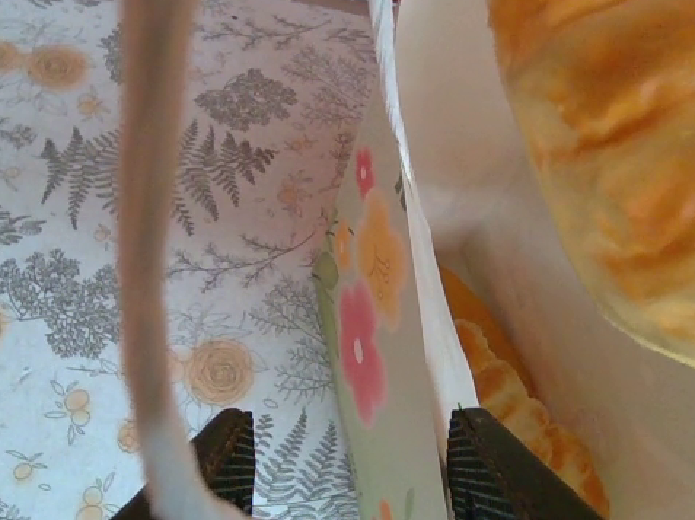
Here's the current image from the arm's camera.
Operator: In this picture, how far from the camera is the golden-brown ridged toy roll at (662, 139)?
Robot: about 11.3 cm
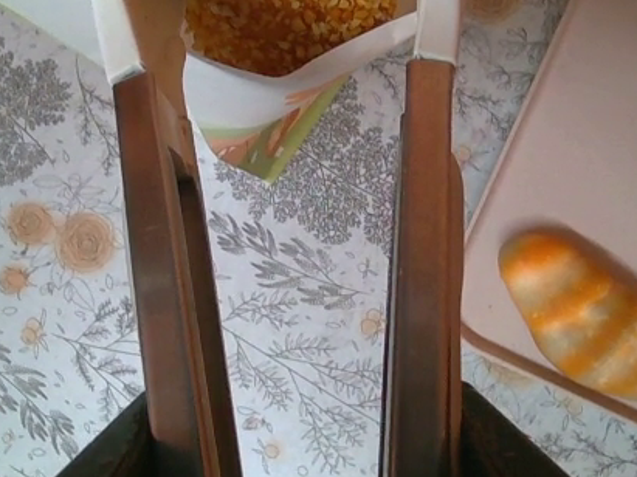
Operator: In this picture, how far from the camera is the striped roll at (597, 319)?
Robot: about 33.0 cm
